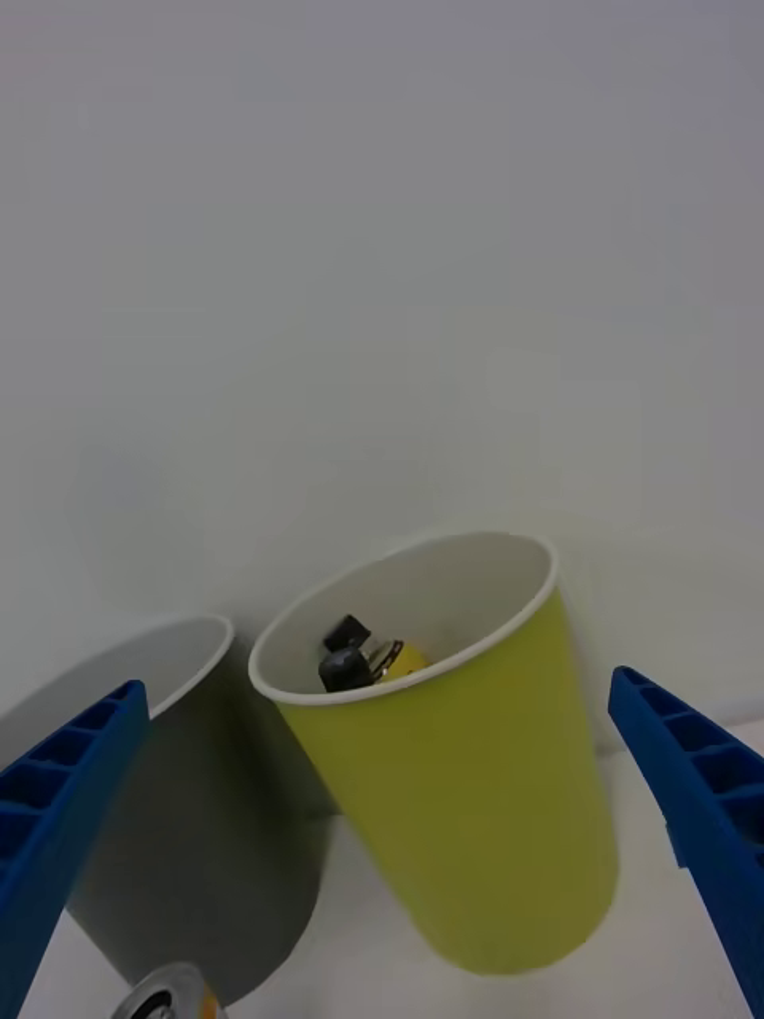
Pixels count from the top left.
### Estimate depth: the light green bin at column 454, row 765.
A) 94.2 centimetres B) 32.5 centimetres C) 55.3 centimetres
B) 32.5 centimetres

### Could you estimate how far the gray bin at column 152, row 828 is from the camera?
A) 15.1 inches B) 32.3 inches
A) 15.1 inches

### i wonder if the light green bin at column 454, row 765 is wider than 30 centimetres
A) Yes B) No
B) No

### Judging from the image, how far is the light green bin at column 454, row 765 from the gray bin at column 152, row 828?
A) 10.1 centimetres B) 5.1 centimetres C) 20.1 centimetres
C) 20.1 centimetres

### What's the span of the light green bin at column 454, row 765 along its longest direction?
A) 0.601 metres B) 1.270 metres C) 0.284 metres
C) 0.284 metres

